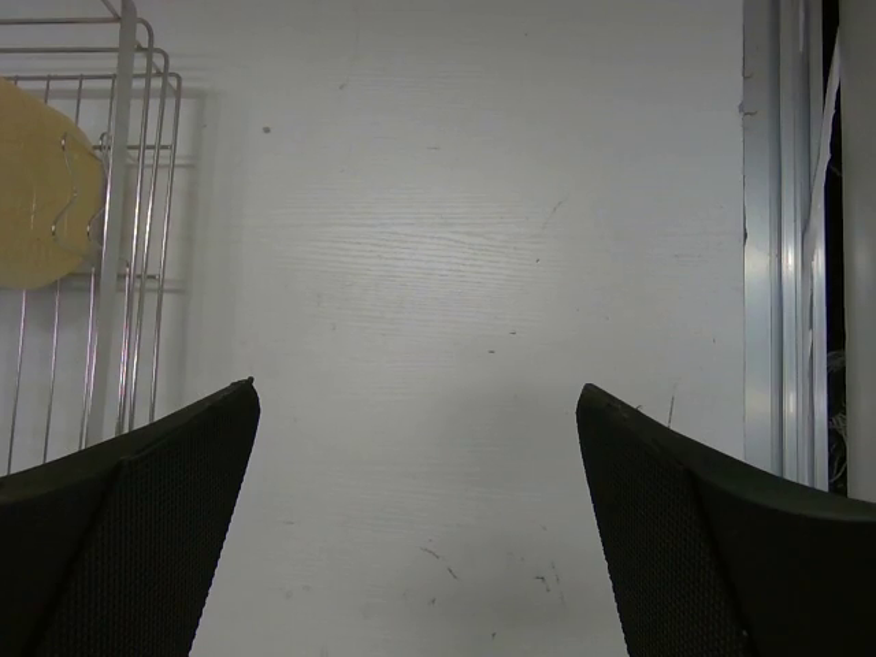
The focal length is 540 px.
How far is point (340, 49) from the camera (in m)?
0.450
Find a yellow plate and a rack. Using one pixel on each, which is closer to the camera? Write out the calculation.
Yellow plate: at (41, 178), depth ~ 36.6 cm
Rack: at (80, 338), depth ~ 45.2 cm
Compare the depths: 36.6 < 45.2
Closer to the camera: yellow plate
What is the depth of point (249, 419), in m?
0.144
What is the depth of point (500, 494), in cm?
40.9
